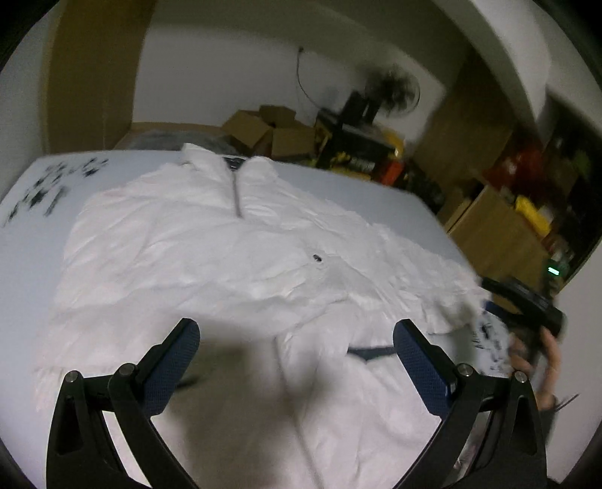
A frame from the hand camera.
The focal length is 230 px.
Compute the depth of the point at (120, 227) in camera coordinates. approximately 25.0 cm
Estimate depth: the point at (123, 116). approximately 96.6 cm
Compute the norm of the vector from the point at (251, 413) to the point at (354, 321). approximately 17.7 cm
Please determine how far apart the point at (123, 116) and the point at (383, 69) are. approximately 179.3 cm
